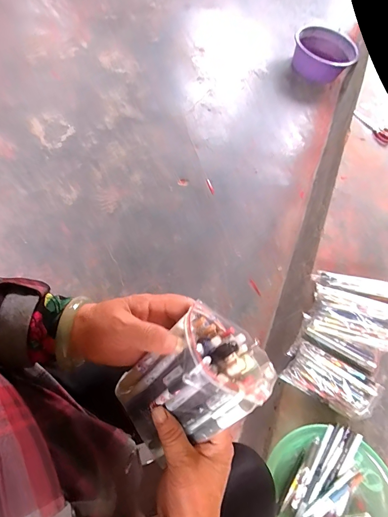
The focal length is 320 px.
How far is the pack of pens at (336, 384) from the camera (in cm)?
63.8
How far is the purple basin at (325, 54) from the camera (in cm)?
141.9
